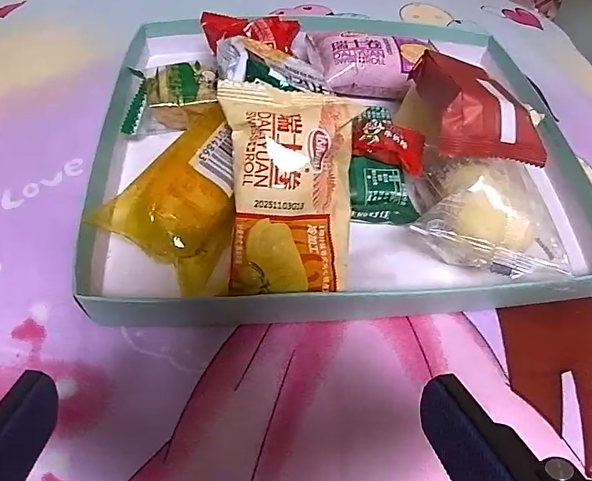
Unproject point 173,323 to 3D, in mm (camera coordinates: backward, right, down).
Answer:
(-188, -54, 37)

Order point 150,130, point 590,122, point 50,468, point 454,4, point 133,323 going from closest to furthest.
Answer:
point 50,468 → point 133,323 → point 150,130 → point 590,122 → point 454,4

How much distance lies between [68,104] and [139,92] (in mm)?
64

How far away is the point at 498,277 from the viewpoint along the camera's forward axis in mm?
217

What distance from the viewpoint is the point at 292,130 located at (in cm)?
17.3

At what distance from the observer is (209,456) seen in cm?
15.9

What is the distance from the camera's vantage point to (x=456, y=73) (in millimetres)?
206

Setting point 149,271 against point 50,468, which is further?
point 149,271

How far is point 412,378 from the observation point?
0.185 meters

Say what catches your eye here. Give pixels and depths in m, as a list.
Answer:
- tray (298,310): 0.187 m
- snacks (285,185): 0.173 m

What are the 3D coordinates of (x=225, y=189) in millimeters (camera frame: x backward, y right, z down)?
(-186, -30, -22)

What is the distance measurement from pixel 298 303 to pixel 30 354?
0.126 m

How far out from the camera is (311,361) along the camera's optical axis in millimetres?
188

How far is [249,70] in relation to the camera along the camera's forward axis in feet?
0.617

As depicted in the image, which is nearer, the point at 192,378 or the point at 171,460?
the point at 171,460

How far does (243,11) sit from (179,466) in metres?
0.359

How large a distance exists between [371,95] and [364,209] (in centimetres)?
10.7

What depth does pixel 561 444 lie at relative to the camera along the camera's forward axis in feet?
0.558
